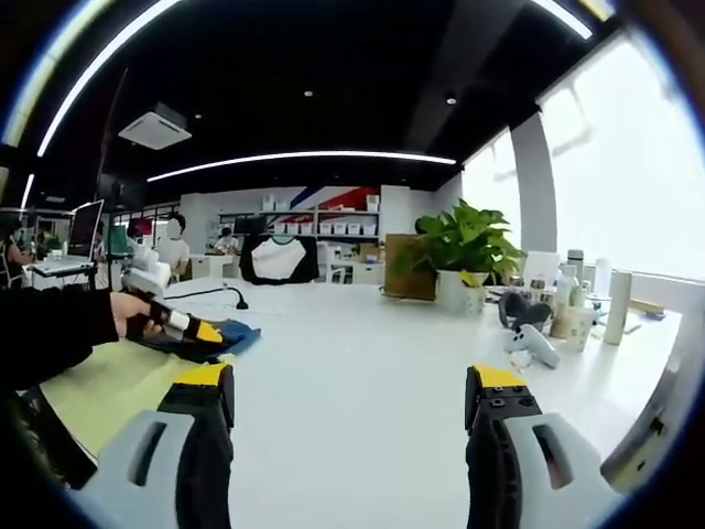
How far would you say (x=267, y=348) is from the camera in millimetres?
384

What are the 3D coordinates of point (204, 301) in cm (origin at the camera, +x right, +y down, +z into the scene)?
(-48.3, 12.5, 65.4)

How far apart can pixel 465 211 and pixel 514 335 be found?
0.405m

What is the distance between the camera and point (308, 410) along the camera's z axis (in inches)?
8.85

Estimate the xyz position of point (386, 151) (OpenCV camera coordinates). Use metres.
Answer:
(0.643, -2.009, 3.792)

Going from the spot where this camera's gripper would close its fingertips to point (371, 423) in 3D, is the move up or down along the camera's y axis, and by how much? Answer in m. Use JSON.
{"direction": "down", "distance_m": 0.116}

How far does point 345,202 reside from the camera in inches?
206.75

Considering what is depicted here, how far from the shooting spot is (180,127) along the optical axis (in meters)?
2.092

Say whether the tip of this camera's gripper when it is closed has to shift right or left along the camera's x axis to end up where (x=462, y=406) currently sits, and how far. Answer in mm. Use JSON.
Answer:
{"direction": "right", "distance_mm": 126}

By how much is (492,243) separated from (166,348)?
2.649 ft

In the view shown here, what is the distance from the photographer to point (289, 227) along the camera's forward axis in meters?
5.248

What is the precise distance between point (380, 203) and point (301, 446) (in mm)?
5332

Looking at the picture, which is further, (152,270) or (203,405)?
(152,270)

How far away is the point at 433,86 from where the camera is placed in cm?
188.2

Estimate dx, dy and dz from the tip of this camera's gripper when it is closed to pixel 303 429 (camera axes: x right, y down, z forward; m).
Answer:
(-0.059, 0.115, 0.063)

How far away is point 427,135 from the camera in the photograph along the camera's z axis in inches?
121.93

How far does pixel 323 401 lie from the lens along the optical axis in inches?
9.64

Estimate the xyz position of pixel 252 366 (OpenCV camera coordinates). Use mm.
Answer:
(-151, 159, 312)

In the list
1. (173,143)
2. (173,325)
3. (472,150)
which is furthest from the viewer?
(472,150)

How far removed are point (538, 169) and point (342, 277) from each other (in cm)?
277.2

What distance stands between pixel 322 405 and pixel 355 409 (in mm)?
40

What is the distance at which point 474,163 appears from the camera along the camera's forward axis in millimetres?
3365

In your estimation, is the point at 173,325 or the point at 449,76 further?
the point at 449,76

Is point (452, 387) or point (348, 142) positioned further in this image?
point (348, 142)

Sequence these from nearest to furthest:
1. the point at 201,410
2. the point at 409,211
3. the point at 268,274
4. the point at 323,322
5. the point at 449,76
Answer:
the point at 201,410 → the point at 323,322 → the point at 268,274 → the point at 449,76 → the point at 409,211

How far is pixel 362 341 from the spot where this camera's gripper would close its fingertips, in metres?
0.339

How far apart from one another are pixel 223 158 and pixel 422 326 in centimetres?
483.4
